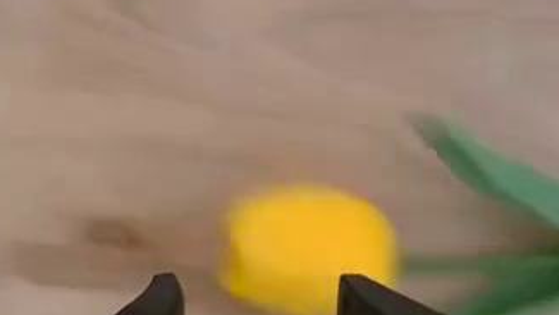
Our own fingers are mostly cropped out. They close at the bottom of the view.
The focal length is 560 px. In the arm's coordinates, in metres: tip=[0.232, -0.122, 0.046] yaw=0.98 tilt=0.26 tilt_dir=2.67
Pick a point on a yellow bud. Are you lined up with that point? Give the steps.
Yellow bud: pixel (308, 248)
Where the gripper would land: (252, 273)
Error right in the image ~ 0.014 m
Error up in the image ~ 0.006 m
Image right, in the arm's axes = (cos(yaw), sin(yaw)) = (cos(0.98), sin(0.98)) = (0.557, 0.830)
Image up, in the arm's axes = (-sin(yaw), cos(yaw)) = (-0.830, 0.557)
Move = error right * image right + error up * image up = 0.014 * (0.557, 0.830) + 0.006 * (-0.830, 0.557) = (0.003, 0.015) m
Target = tip + move = (0.232, -0.122) + (0.003, 0.015) = (0.235, -0.107) m
Length of the move = sqrt(0.003**2 + 0.015**2) = 0.015 m
Lined up (within 0.02 m)? 0.015 < 0.02, so yes
